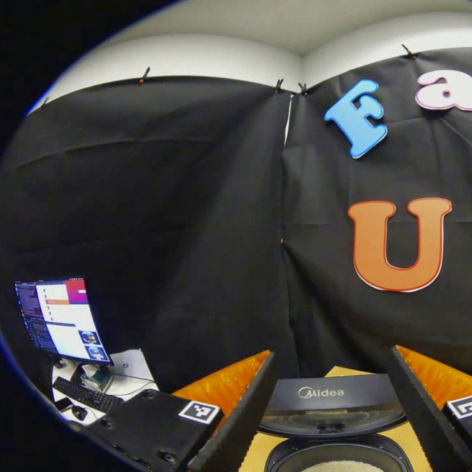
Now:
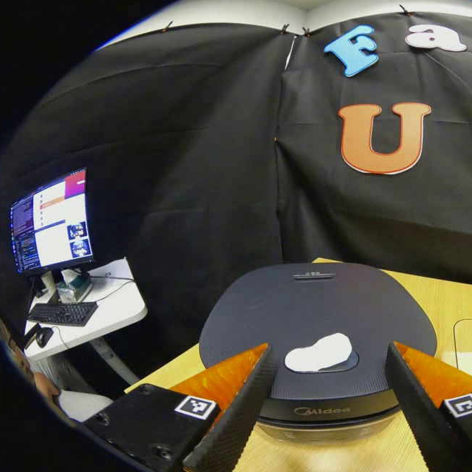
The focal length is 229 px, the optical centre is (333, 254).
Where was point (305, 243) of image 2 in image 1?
[321, 352]
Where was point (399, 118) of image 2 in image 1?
[416, 220]
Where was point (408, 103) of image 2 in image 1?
[425, 198]
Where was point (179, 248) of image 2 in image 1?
[192, 353]
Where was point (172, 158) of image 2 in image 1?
[174, 263]
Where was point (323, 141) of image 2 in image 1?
[333, 248]
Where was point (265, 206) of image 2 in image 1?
[277, 313]
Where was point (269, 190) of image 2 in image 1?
[280, 297]
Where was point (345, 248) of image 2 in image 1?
[363, 359]
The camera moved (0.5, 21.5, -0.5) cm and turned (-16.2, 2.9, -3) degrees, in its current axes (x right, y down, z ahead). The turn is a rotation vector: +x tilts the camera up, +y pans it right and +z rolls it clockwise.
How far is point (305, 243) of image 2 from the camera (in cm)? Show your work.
Match in image 1: (321, 352)
Lens distortion: too large to triangulate
Depth ≈ 84.1 cm
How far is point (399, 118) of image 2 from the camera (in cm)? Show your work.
Match in image 1: (416, 220)
Lens distortion: too large to triangulate
Depth ≈ 56.2 cm
